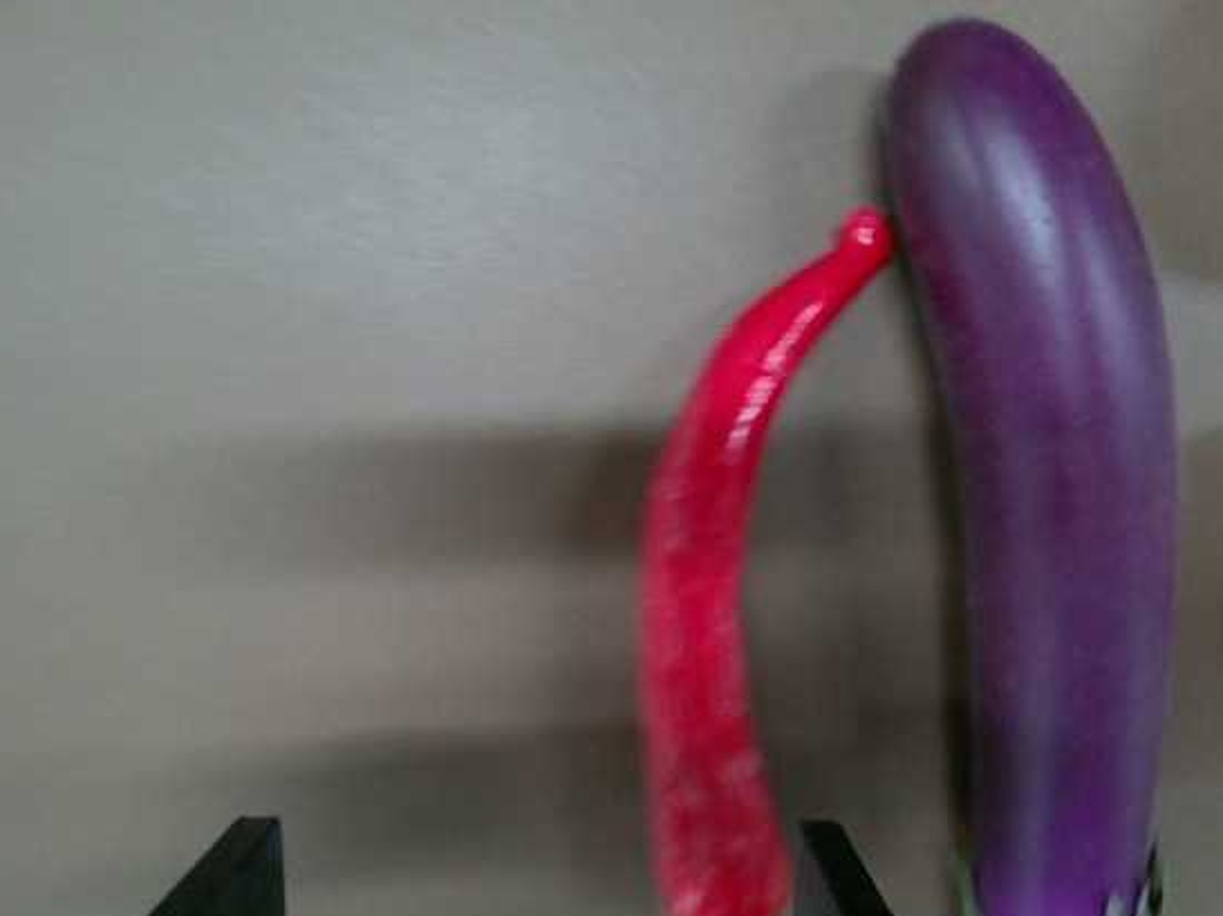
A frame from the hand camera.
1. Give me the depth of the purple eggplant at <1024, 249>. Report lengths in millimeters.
156 millimeters.
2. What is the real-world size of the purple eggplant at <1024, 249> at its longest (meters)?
0.184 meters.
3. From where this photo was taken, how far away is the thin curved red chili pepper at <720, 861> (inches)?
7.7 inches.
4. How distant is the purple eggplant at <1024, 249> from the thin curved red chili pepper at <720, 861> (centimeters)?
14.1 centimeters.
